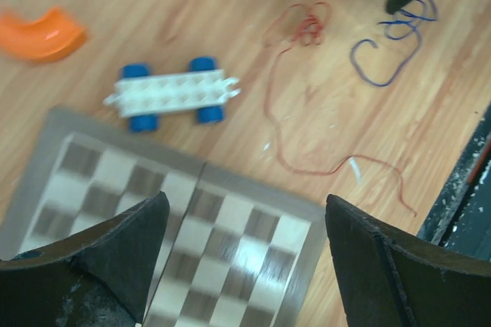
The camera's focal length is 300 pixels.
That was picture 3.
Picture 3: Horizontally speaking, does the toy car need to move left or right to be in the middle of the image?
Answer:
right
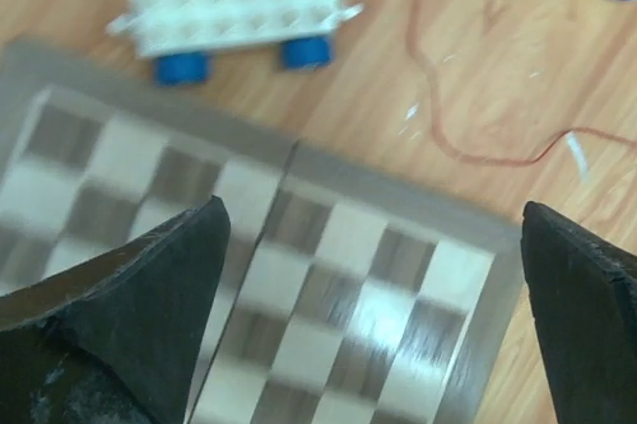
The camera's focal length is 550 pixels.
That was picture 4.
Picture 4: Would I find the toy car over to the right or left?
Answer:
left
